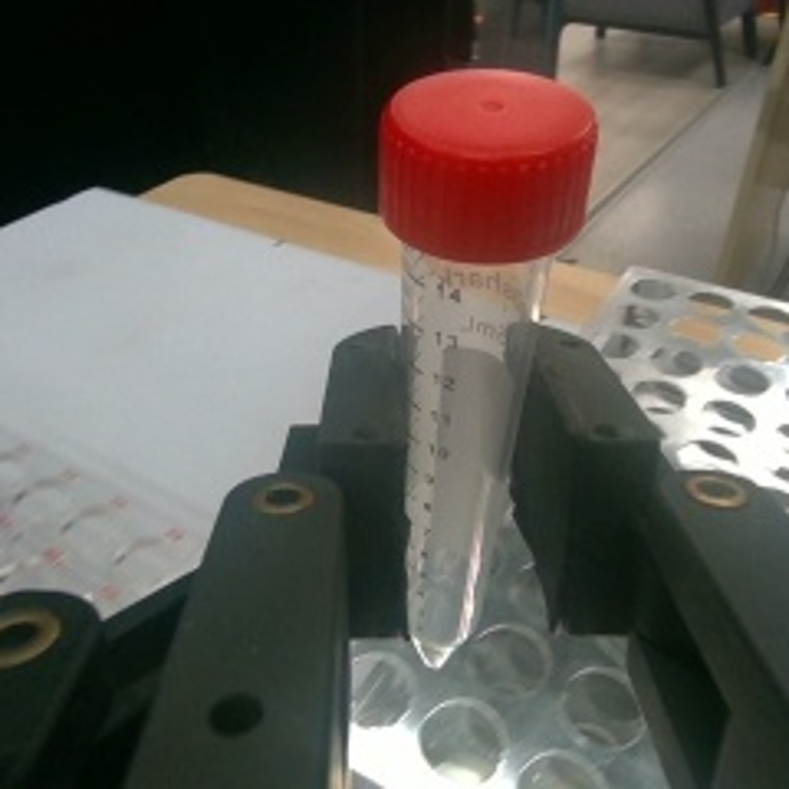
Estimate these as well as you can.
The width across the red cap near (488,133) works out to 0.017 meters.
